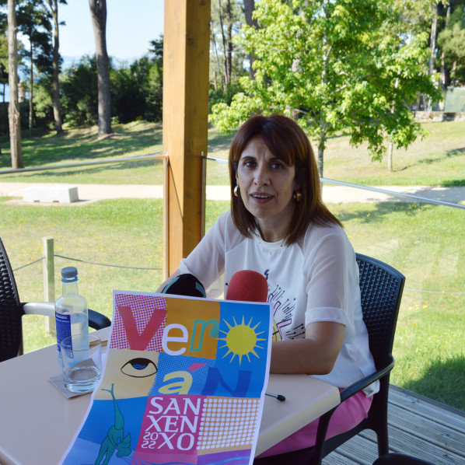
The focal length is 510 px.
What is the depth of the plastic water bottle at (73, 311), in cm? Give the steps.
Opposite edges: (73, 266), (61, 368)
Actual size ≈ 20.9 cm
Size in pixels = √((73 − 61)² + (368 − 266)²) = 103 px
Depth = focal length × actual size / size in pixels = 510 × 20.9 / 103 = 103.5 cm
